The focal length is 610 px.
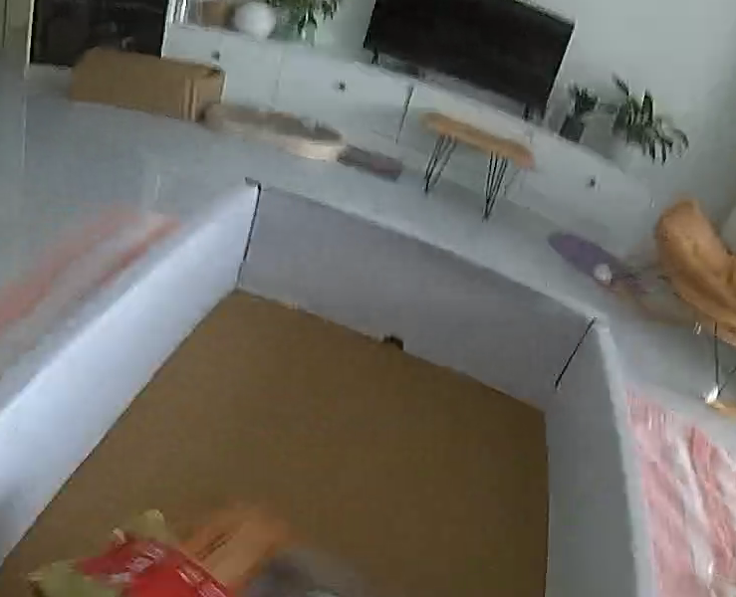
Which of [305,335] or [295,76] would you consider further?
[295,76]

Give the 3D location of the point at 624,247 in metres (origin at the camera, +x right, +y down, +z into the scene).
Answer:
(1.149, -0.284, 2.589)

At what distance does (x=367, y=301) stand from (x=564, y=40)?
2.46m

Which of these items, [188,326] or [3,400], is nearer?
[3,400]

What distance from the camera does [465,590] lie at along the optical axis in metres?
0.32

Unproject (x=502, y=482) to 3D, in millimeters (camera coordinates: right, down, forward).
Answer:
(99, 126, 418)

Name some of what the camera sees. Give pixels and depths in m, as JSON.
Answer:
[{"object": "white-walled box", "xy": [5, 415], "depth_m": 0.224}]

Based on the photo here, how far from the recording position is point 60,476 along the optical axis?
290 millimetres

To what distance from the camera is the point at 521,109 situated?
8.718 feet

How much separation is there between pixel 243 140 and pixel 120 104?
23.98 inches

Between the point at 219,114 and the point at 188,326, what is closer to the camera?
the point at 188,326

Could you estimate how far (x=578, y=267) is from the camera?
92.20 inches

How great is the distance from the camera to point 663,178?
8.567ft

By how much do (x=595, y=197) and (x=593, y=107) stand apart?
16.42 inches

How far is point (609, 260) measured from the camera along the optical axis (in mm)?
2399

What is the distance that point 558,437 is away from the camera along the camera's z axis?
447 mm

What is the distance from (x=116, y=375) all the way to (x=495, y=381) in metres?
0.31

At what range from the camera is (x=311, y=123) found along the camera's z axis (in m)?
2.67
